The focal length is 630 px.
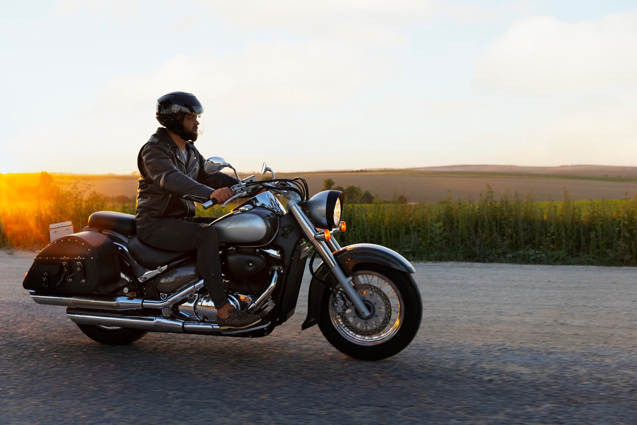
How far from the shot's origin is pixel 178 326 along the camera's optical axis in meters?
4.73

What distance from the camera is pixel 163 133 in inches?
202

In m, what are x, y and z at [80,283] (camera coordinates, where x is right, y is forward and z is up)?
(-1.92, 5.06, -0.57)

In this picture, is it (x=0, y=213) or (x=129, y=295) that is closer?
(x=129, y=295)

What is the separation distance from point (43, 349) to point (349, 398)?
111 inches

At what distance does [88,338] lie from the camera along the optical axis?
5676mm

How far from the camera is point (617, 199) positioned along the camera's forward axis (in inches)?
488

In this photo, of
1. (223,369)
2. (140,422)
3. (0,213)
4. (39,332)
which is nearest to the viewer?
(140,422)

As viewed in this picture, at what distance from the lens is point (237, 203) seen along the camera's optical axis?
5297mm

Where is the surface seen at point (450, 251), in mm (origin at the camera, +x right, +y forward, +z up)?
(2493, 11789, -735)

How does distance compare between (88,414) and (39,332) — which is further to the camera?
(39,332)

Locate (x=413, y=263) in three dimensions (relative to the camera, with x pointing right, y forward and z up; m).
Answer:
(1.62, 10.70, -0.87)

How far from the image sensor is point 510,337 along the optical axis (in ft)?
17.8

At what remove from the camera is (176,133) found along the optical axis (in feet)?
16.8

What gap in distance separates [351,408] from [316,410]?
215 mm

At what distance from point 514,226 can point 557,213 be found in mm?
924

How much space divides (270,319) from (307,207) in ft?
2.92

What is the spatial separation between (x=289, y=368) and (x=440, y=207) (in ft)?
29.1

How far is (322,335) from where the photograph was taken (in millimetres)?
5602

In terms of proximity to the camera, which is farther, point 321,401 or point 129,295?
point 129,295

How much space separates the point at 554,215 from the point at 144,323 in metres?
9.57

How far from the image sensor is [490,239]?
1197 cm

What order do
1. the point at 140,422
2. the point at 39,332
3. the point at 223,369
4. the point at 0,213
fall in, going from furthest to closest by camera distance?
the point at 0,213 → the point at 39,332 → the point at 223,369 → the point at 140,422
